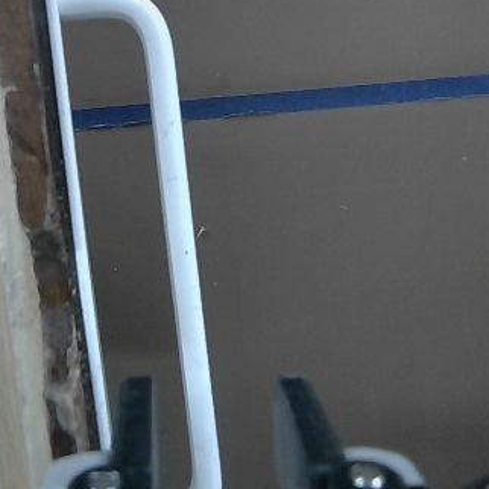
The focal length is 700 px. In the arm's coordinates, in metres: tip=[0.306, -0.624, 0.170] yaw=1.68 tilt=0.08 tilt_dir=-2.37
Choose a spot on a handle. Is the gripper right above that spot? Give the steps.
Handle: at (85, 2)
Going straight down, the gripper lands at: (211, 353)
Error right in the picture ≈ -0.038 m
Error up in the picture ≈ 0.109 m
Picture right, in the arm's axes = (cos(yaw), sin(yaw)) = (cos(1.68), sin(1.68)) = (-0.109, 0.994)
Picture up, in the arm's axes = (-sin(yaw), cos(yaw)) = (-0.994, -0.109)
Move = error right × picture right + error up × picture up = -0.038 × (-0.109, 0.994) + 0.109 × (-0.994, -0.109) = (-0.104, -0.050) m
Goal = tip + move = (0.306, -0.624) + (-0.104, -0.050) = (0.202, -0.674) m
Length of the move = √((-0.104)² + (-0.050)²) = 0.115 m
Lined up (within 0.02 m)? 0.115 ≥ 0.02, so no
